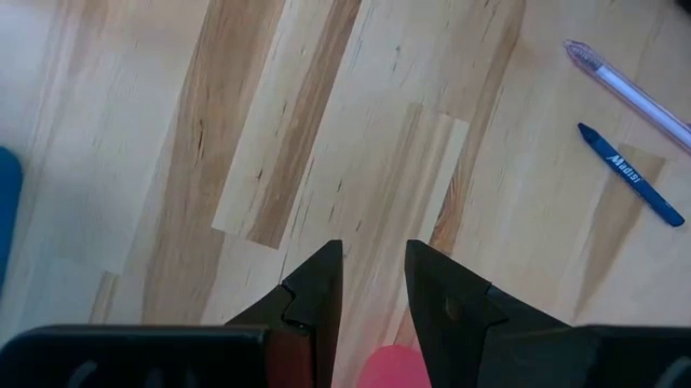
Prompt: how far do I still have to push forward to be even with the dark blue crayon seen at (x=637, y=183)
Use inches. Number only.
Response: 4.4

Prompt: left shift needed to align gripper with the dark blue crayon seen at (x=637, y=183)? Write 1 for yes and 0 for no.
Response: 0

